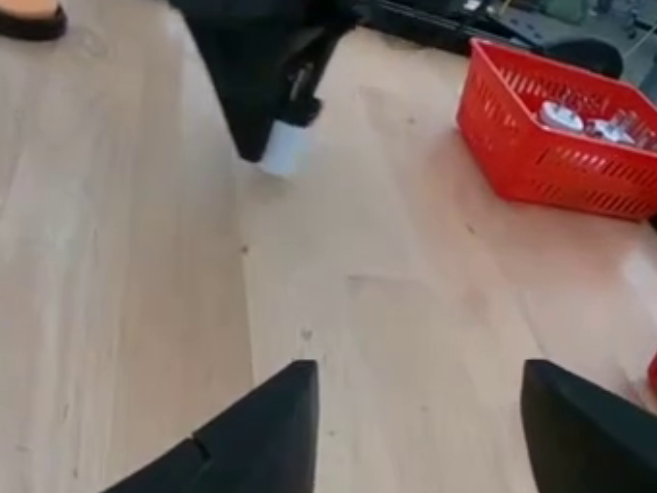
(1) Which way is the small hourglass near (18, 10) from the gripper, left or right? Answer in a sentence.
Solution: To reach the small hourglass near (18, 10), the hand has to go left.
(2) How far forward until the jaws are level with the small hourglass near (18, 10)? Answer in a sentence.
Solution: Counting only the direction the gripper points, the small hourglass near (18, 10) is ahead of the jaw tips by 26.0 cm.
